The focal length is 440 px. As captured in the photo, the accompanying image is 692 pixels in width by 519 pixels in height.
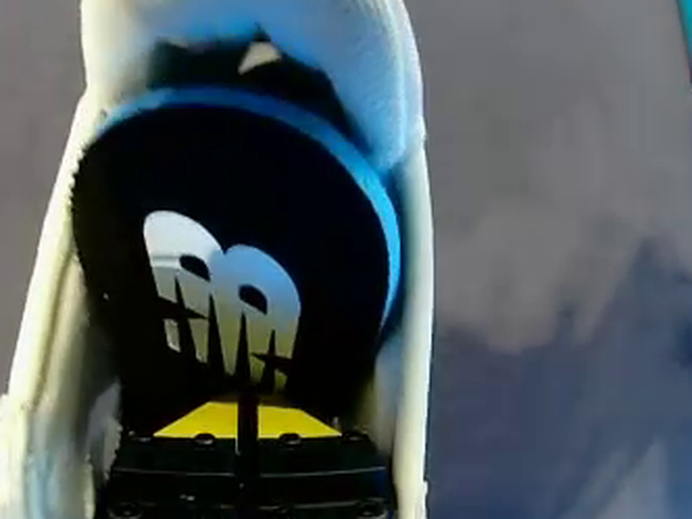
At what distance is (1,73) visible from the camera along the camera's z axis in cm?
13.2

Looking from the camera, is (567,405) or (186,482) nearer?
(186,482)

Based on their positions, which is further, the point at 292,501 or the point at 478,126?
the point at 478,126

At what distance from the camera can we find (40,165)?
13.8 centimetres

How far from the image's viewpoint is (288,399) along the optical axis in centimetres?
9.8

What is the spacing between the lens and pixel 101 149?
54mm

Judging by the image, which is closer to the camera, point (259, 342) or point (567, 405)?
point (259, 342)

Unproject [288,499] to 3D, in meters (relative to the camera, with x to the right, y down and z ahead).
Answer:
(-0.008, 0.043, 0.070)

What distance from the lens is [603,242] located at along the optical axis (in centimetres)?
18.1

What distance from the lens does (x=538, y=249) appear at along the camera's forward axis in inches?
6.85

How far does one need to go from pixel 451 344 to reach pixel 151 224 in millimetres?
133

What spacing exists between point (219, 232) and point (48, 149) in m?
0.12

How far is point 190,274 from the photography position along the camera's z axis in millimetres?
71

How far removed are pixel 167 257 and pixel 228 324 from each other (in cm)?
1.8

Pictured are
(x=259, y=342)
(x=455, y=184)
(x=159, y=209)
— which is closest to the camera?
(x=159, y=209)

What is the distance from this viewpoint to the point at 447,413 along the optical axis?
0.17 m

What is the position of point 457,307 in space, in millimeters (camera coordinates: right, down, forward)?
(44, 19, 168)

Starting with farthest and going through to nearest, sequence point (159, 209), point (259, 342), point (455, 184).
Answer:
1. point (455, 184)
2. point (259, 342)
3. point (159, 209)

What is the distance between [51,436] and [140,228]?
4.5cm

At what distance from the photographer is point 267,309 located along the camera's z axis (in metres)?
0.08

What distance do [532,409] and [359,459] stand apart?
12.8 centimetres

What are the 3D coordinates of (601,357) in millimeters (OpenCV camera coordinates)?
(126, 48, 183)

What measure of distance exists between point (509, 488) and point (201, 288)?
0.18 m
